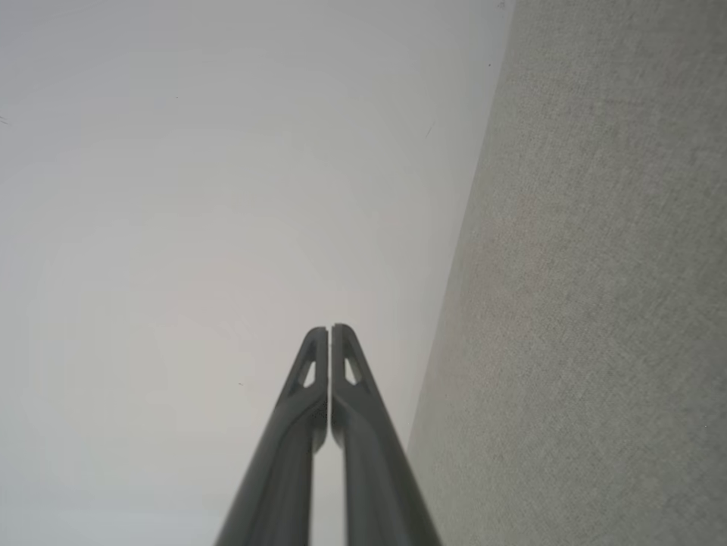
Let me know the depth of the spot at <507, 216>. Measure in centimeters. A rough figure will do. 30 cm.
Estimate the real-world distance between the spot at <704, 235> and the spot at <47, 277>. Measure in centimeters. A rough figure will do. 68 cm.
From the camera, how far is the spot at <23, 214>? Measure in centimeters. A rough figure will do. 46 cm.
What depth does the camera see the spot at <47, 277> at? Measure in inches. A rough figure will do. 19 in.
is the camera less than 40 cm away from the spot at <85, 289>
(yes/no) No.
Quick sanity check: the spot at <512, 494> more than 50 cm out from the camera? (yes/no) No.
